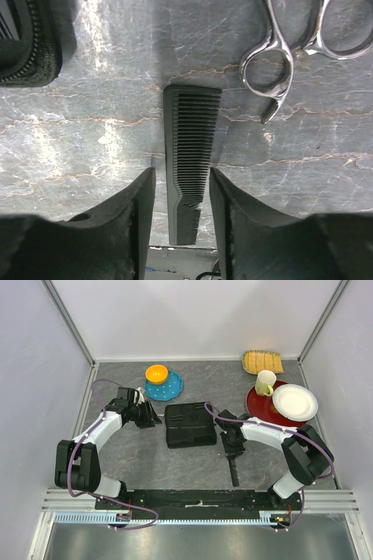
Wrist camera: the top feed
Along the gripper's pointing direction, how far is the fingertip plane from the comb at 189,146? ~0.5 cm
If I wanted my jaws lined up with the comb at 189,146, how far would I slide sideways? Right: 0.4 cm
